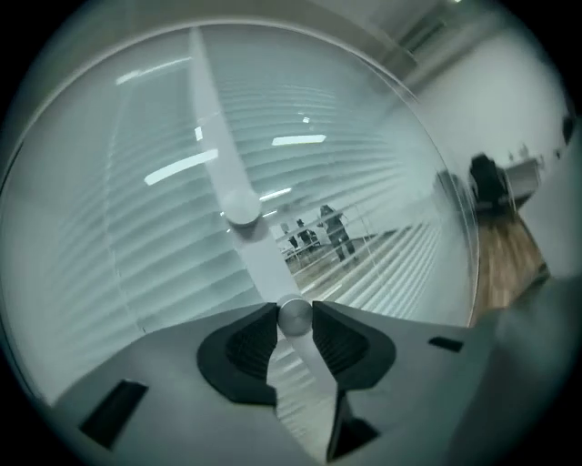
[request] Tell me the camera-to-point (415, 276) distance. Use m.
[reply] 0.218
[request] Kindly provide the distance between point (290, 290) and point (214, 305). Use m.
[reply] 0.071
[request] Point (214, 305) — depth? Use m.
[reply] 0.106
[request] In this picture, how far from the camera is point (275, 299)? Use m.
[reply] 0.116
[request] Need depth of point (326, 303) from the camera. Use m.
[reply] 0.096
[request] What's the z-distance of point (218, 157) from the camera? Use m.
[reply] 0.104
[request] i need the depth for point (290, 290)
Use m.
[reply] 0.109
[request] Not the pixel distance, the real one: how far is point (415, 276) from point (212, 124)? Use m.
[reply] 0.404
